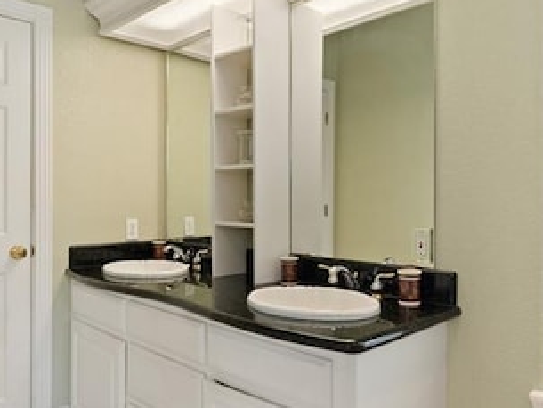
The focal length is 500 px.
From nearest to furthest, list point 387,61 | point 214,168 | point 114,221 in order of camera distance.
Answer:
point 387,61
point 214,168
point 114,221

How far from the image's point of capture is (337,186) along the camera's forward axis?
2.07m

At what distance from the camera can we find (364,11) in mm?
1990

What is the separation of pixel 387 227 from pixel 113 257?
1644mm

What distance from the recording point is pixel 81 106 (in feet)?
8.93

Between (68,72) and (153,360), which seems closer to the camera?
(153,360)

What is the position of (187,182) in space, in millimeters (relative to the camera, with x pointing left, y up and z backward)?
(454, 122, -2808)

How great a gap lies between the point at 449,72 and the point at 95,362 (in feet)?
6.57

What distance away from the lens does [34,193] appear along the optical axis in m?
2.58

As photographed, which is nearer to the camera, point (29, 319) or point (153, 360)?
point (153, 360)

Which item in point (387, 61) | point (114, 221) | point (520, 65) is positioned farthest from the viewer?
point (114, 221)

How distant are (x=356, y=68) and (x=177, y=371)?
4.44ft

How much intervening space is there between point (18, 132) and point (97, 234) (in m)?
0.65

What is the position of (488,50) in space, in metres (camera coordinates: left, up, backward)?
(-0.71, 0.50, -1.59)

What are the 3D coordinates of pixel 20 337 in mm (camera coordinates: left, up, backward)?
(1226, -654, -2567)

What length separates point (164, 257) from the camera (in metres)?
2.90

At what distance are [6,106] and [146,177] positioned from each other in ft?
2.63

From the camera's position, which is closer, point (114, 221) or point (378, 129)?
point (378, 129)

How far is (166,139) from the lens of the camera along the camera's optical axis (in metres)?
3.02

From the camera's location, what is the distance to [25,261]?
2.58 meters

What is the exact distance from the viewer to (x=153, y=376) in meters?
2.00

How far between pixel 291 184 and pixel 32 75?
1430mm

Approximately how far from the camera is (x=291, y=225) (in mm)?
2238
